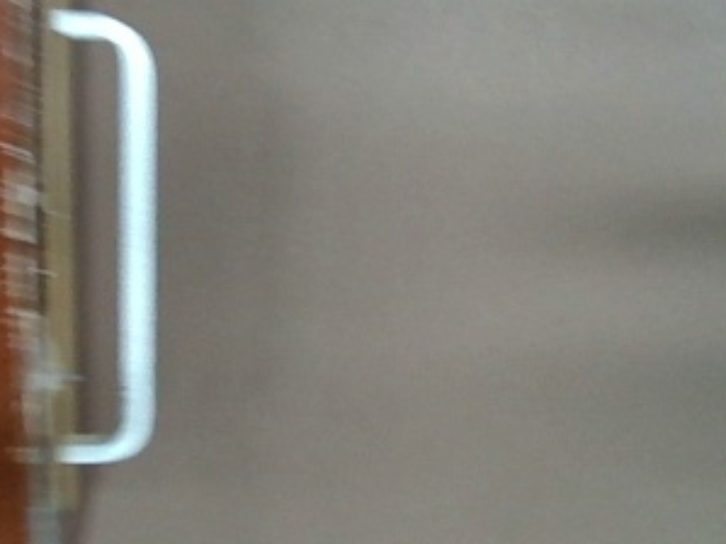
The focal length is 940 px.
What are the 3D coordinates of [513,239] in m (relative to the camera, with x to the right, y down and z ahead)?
(0.081, -0.018, 0.527)

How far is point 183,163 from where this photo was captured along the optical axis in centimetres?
48.6

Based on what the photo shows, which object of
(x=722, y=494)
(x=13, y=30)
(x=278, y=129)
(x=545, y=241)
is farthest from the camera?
(x=722, y=494)

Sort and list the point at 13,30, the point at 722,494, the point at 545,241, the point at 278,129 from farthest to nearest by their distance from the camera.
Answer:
the point at 722,494 → the point at 545,241 → the point at 278,129 → the point at 13,30

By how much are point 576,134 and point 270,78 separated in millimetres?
167

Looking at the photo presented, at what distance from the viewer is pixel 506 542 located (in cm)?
56.5

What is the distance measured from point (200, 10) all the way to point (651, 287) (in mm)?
291

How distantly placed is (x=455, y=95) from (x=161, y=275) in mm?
182

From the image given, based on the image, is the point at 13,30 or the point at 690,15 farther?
the point at 690,15

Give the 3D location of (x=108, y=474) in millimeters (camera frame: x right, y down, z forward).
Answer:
(-143, 114, 514)

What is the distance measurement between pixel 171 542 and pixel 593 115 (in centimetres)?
33.3

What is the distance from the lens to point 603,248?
53.6 centimetres

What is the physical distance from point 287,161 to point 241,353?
108 millimetres

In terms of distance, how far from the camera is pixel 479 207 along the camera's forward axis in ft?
1.704

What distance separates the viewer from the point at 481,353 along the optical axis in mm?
538

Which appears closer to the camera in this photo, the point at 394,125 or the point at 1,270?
the point at 1,270

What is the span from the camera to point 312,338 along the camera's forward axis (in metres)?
0.519

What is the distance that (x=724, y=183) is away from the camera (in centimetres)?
54.1

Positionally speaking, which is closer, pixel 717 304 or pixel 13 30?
pixel 13 30

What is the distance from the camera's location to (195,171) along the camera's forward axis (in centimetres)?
48.8

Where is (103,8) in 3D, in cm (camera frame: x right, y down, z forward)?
(-13.1, -13.3, 46.3)

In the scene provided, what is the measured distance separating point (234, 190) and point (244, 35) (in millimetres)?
80

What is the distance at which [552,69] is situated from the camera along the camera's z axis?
51.0cm
